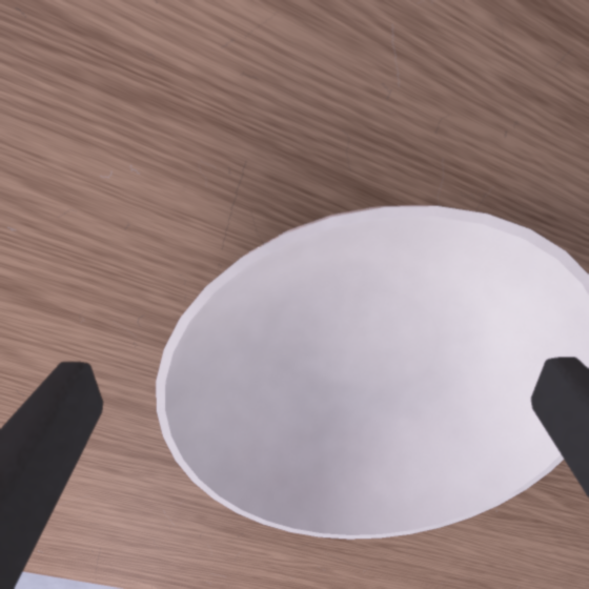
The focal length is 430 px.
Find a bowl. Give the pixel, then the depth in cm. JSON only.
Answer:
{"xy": [373, 371], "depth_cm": 19.5}

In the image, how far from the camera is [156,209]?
0.156 m

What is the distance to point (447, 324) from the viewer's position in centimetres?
18.2

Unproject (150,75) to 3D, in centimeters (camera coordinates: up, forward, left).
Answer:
(6.8, 13.3, 4.4)

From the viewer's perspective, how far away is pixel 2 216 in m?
0.156

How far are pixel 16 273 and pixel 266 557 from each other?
9.27 inches

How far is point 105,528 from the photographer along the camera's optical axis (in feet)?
0.861

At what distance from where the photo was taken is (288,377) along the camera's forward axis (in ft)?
0.640

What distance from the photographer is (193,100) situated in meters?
0.137

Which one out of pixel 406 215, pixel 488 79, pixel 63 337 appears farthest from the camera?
pixel 63 337

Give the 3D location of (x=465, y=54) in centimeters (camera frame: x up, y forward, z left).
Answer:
(7.4, 13.2, -5.3)

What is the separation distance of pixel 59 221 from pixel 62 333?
5.3 cm

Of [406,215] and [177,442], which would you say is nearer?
[406,215]

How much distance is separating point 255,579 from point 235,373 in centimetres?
20.2

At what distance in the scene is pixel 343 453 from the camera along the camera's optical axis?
0.212 meters

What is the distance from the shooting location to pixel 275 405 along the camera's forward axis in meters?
0.200

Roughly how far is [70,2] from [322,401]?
0.573 ft

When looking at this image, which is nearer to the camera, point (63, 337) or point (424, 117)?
point (424, 117)
